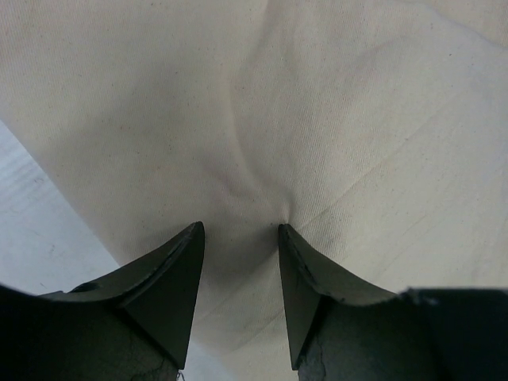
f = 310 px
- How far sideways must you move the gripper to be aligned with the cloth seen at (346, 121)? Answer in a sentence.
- Seen from the wrist camera, the cloth seen at (346, 121) is offset from the fingertips by 51 mm right.
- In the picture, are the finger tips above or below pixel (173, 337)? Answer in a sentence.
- In the picture, the finger tips are above pixel (173, 337).
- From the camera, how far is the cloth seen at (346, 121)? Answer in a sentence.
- The estimated depth of the cloth seen at (346, 121) from the camera is 156 mm.
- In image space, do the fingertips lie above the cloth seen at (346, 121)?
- No.
